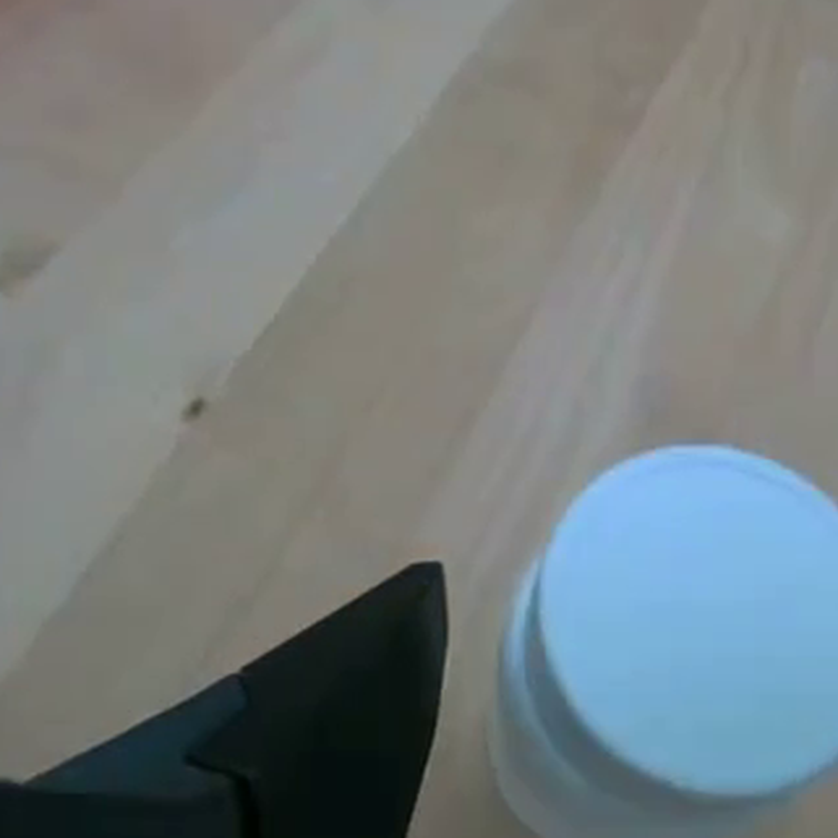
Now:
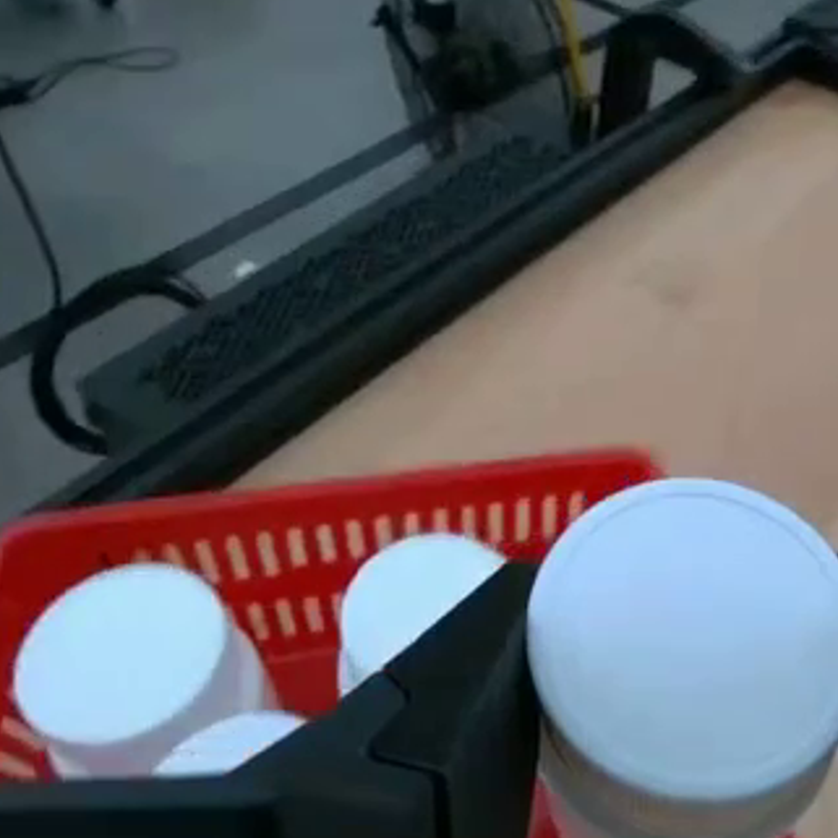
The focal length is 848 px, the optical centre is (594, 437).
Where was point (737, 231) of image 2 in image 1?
out of view
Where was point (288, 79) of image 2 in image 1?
out of view
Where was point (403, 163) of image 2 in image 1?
out of view
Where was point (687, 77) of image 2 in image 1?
out of view
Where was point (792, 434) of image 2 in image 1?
out of view
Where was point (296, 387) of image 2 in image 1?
out of view
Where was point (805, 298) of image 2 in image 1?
out of view
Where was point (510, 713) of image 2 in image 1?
on the gripper
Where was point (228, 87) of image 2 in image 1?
out of view
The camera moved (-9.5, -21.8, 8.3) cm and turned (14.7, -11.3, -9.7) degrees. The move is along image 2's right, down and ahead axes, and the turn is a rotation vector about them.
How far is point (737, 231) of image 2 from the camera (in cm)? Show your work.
Match in image 1: out of view, so can't triangulate
Depth: about 39.4 cm
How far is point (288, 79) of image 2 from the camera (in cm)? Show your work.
Match in image 1: out of view, so can't triangulate
Depth: about 222.7 cm
